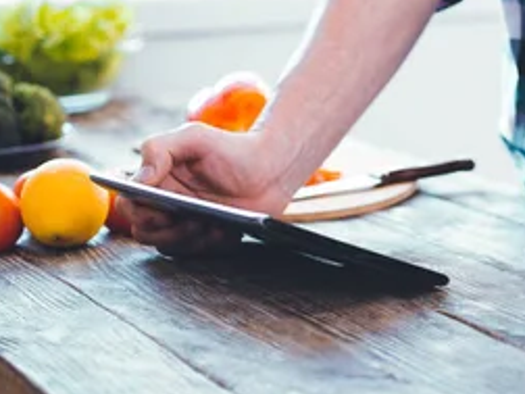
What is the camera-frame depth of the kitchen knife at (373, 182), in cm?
158.8
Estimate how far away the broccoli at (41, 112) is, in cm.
183.7
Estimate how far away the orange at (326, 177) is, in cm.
165.6
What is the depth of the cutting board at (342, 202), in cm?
152.2
